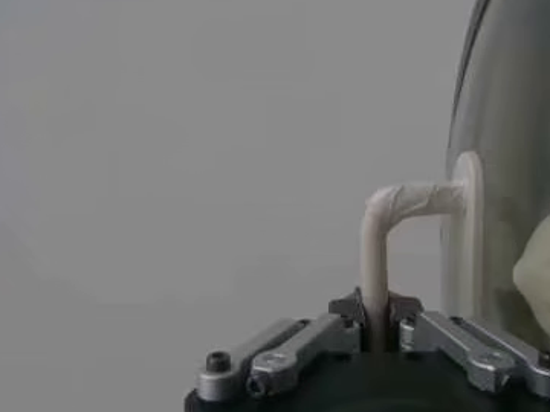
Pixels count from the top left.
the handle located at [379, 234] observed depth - 8in
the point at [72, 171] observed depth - 19in
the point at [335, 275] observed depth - 18in
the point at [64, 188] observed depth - 19in
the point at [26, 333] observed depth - 19in
